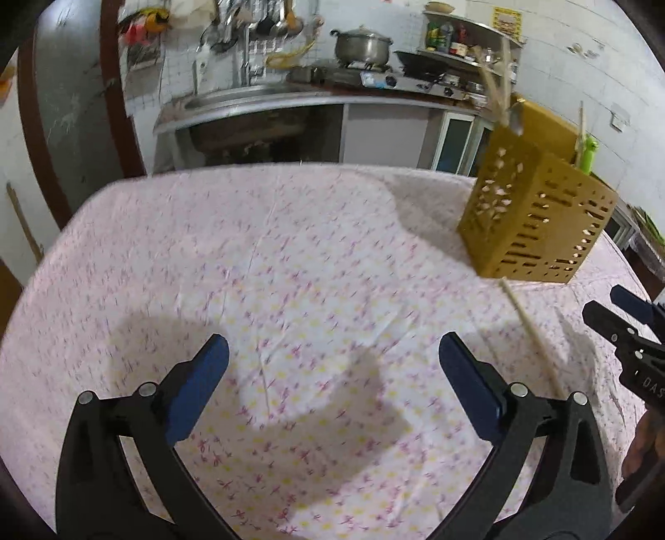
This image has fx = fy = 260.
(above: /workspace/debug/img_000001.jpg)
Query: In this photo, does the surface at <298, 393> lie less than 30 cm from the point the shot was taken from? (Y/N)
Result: Y
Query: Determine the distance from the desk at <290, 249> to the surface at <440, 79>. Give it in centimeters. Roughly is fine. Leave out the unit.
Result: 146
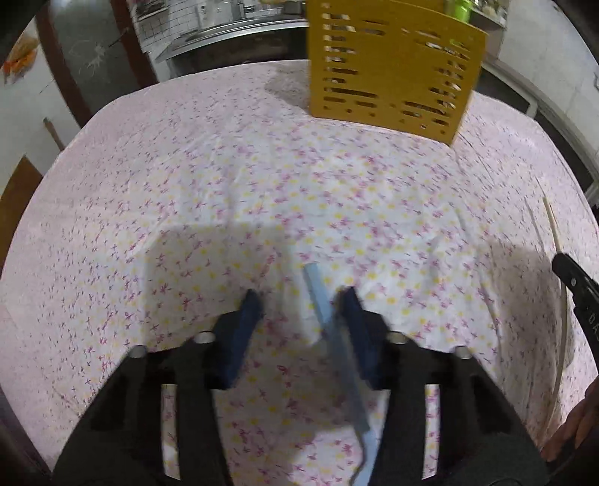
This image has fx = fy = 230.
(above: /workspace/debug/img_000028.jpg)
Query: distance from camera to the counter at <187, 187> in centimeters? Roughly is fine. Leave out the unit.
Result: 17
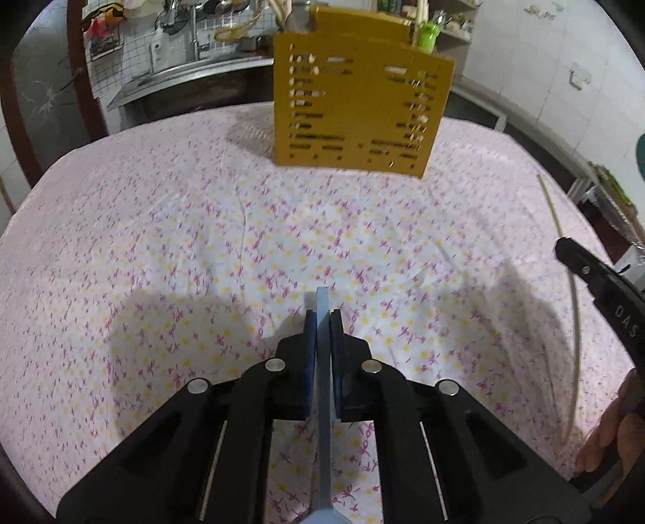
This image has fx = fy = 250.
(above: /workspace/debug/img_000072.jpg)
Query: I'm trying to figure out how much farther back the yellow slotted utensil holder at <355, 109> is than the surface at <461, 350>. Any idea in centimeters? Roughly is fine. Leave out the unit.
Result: 6
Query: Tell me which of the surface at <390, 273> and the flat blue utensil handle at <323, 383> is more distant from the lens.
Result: surface at <390, 273>
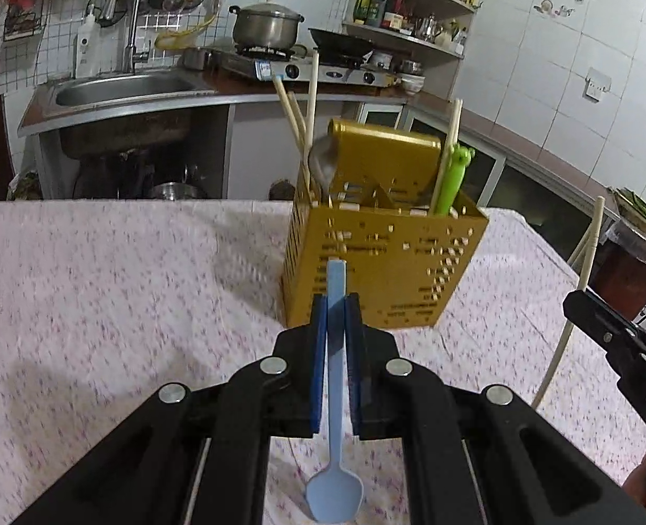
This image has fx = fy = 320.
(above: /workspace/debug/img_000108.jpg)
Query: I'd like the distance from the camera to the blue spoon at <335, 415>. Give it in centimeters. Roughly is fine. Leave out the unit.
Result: 12
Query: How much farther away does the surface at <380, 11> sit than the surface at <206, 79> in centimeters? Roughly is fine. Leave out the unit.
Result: 47
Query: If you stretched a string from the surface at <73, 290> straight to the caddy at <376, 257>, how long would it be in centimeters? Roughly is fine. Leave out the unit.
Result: 28
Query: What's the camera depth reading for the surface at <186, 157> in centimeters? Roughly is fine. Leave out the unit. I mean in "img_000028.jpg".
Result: 19
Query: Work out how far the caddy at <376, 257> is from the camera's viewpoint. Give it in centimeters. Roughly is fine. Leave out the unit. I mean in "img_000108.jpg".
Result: 24
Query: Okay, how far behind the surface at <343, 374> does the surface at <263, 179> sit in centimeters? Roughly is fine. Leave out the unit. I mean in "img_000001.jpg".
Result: 15
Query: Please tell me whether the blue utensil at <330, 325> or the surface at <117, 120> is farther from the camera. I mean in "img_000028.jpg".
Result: surface at <117, 120>
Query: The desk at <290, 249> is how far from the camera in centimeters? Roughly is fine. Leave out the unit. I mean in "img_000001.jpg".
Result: 21
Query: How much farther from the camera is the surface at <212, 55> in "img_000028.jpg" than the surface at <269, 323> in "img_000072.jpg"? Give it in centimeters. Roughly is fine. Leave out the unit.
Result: 51
